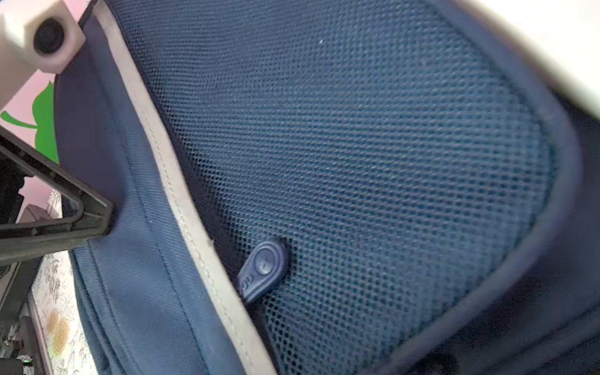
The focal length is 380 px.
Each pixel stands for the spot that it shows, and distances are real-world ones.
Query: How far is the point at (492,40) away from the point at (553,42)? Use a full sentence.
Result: The segment joining the point at (492,40) and the point at (553,42) has a length of 1.5 centimetres.
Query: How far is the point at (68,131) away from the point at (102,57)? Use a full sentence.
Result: The segment joining the point at (68,131) and the point at (102,57) has a length of 4.0 centimetres.
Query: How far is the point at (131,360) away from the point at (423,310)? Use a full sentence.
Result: The segment joining the point at (131,360) and the point at (423,310) has a length of 10.9 centimetres.
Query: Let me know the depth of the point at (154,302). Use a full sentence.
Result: The point at (154,302) lies at roughly 13.1 centimetres from the camera.
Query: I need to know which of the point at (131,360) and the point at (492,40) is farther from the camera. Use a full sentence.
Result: Depth comparison of the point at (131,360) and the point at (492,40): the farther is the point at (131,360).
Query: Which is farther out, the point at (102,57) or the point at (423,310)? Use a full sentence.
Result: Between the point at (102,57) and the point at (423,310), the more distant from the lens is the point at (102,57).
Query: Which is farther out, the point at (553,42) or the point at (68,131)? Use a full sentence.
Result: From the camera's viewpoint, the farther of the point at (553,42) and the point at (68,131) is the point at (68,131).
